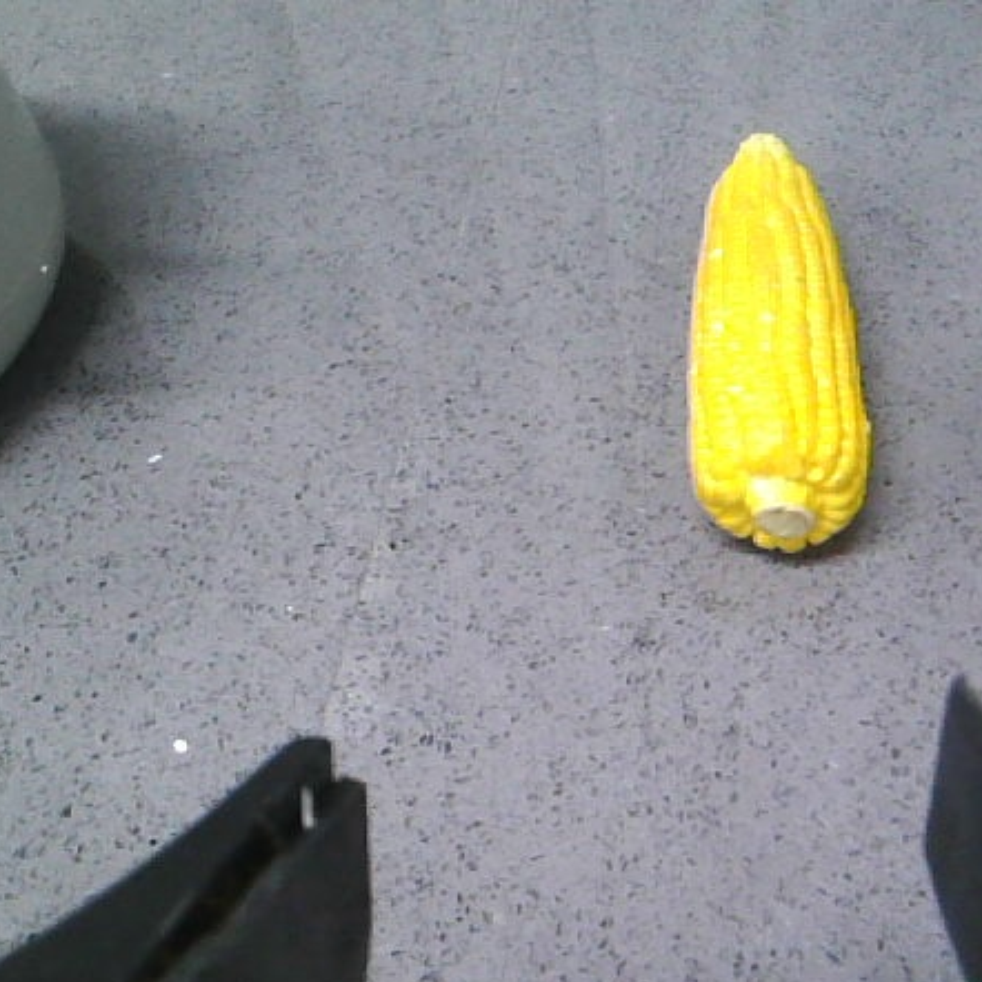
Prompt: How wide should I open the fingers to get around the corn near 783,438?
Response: about 4.8 cm

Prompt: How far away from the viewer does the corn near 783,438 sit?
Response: about 29.1 cm

